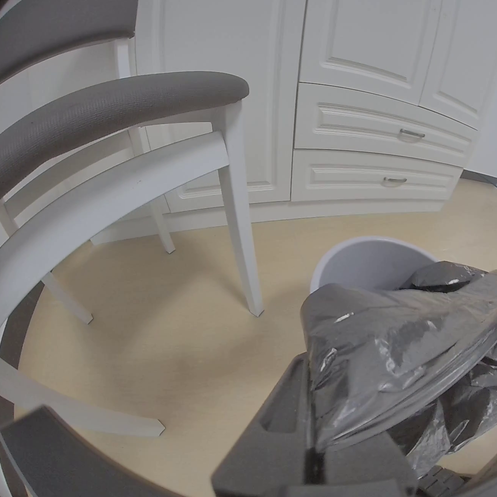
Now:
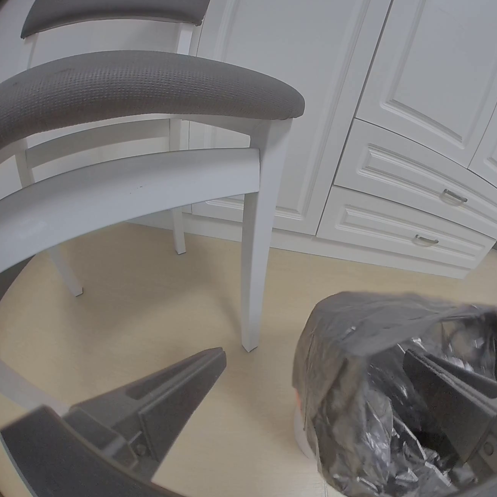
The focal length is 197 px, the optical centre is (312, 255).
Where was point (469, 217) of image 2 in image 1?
[430, 151]
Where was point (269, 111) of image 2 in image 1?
[222, 99]
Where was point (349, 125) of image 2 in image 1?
[295, 90]
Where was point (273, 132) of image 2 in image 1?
[229, 114]
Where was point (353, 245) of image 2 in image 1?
[328, 201]
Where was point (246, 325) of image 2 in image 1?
[249, 289]
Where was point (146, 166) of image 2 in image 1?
[141, 163]
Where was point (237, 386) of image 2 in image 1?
[256, 348]
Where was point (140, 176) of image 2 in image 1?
[139, 171]
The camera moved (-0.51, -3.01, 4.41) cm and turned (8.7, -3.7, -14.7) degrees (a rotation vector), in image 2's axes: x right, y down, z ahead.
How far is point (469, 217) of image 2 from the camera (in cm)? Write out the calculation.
In image 1: (430, 151)
Lens distortion: too large to triangulate
Depth by eye: about 59.7 cm
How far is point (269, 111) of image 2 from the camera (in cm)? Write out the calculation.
In image 1: (222, 99)
Lens distortion: too large to triangulate
Depth by eye: about 11.0 cm
